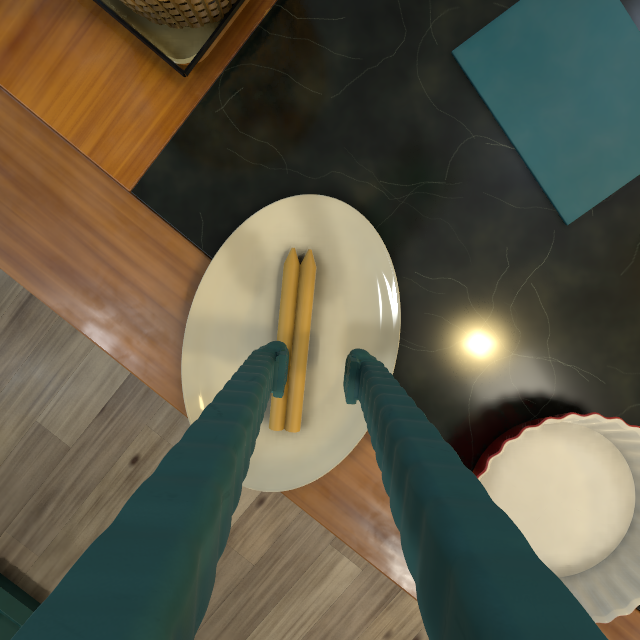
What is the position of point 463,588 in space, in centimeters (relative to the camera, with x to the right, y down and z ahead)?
(3.0, 5.6, 6.5)

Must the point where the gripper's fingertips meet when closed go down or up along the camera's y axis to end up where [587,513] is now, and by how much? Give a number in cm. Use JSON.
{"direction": "down", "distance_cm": 19.8}

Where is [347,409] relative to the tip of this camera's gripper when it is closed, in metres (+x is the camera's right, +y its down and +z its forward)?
(0.037, 0.062, 0.086)

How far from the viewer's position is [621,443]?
0.382 m

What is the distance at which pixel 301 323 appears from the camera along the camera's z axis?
1.201 feet

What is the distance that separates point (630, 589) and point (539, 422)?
0.792 feet

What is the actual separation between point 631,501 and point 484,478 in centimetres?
18.9

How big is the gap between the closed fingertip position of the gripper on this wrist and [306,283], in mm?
112

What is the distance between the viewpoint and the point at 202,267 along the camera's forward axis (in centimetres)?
38.9

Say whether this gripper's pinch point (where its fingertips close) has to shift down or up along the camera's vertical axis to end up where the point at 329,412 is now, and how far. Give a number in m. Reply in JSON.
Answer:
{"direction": "down", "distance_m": 0.067}

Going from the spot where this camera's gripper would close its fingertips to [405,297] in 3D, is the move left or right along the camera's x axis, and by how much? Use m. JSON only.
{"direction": "right", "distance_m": 0.110}

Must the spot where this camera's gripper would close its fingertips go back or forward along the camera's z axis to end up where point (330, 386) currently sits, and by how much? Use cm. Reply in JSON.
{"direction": "forward", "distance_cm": 9.1}

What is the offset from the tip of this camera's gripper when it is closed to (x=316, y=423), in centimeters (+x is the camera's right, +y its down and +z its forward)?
(-0.1, 8.1, 9.1)

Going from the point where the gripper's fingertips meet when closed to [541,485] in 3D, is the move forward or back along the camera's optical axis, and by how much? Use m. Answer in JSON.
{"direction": "forward", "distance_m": 0.096}

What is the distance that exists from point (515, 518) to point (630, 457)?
159 mm

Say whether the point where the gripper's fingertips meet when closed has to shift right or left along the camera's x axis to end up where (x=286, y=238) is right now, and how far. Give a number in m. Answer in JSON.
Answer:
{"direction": "left", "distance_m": 0.037}

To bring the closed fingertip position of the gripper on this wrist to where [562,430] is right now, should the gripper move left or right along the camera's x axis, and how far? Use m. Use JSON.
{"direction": "right", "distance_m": 0.308}

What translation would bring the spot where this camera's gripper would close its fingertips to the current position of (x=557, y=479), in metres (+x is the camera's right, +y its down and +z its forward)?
(0.304, 0.153, 0.095)

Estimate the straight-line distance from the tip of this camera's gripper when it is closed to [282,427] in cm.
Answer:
12.1

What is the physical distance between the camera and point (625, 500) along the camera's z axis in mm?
395
